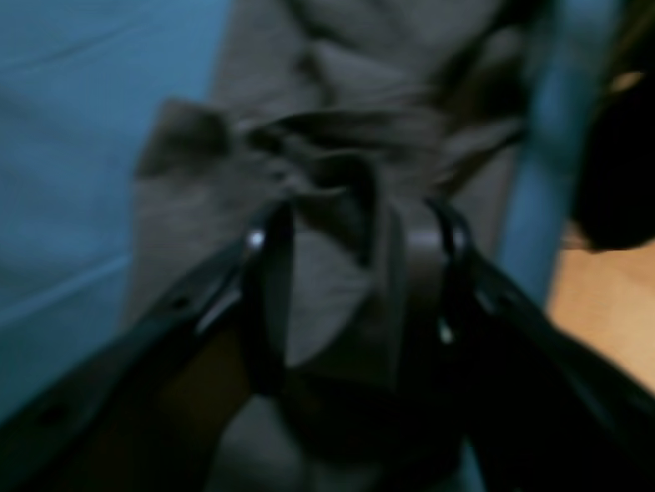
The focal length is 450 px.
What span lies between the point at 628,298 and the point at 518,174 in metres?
0.948

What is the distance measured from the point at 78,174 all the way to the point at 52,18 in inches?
3.49

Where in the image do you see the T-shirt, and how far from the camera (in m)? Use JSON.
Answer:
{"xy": [355, 57], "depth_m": 0.191}

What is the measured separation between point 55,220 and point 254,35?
0.131 metres

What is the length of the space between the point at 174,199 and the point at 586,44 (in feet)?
0.765

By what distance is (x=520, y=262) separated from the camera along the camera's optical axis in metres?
0.213

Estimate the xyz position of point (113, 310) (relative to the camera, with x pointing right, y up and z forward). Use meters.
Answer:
(-0.094, -0.029, 0.205)

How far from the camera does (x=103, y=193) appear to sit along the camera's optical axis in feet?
0.720

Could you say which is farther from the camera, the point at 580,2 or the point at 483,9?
the point at 580,2

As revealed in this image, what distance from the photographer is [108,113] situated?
231 millimetres

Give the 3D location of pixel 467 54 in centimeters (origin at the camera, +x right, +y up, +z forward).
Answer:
(5.9, 8.0, 19.1)

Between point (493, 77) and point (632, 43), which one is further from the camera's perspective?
point (632, 43)

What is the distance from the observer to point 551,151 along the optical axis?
0.750 ft

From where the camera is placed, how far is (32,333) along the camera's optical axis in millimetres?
202

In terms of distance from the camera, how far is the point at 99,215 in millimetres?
216

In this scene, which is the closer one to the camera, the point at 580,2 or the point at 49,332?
the point at 49,332

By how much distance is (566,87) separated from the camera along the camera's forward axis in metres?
0.239

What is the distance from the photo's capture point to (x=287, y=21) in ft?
0.776
